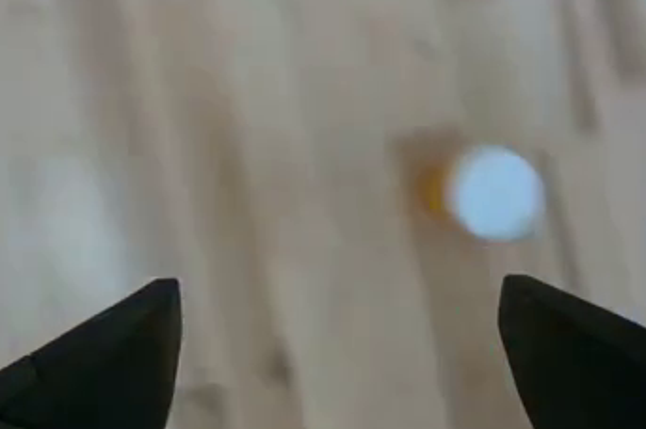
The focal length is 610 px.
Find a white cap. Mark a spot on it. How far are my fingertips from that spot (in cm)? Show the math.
Where the fingertips would meet: at (341, 308), depth ≈ 11.0 cm
White cap: at (494, 187), depth ≈ 31.0 cm
Forward = object depth − fingertip depth = 31.0 − 11.0 = 20.0 cm
Right of the fingertips ≈ 9.6 cm
Down from the fingertips ≈ -2.6 cm
Straight-line distance = √(forward² + right² + down²) = √(20.0² + 9.6² + (-2.6)²) = 22.3 cm
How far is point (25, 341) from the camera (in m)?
0.35
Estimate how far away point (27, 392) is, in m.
0.07
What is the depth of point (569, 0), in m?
0.38
